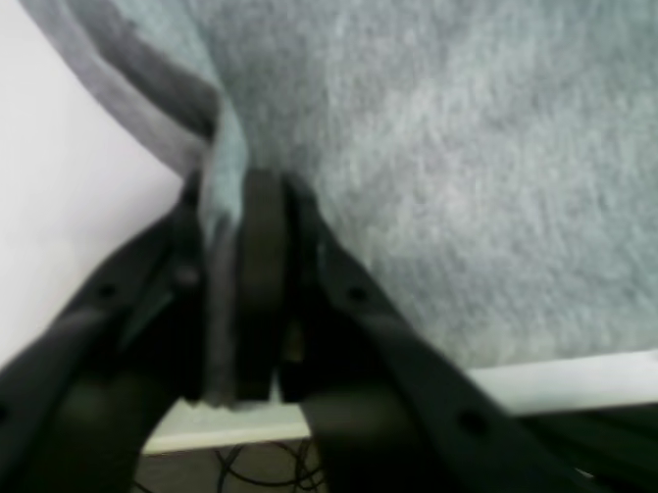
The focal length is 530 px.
What distance is the point at [430, 73] from the camera at?

~5.6 in

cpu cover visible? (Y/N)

N

Which is at less depth: the point at [461, 417] or the T-shirt located at [480, 134]? (Use 'N/A' if it's out of view.)

the point at [461, 417]

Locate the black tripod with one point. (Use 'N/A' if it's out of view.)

N/A

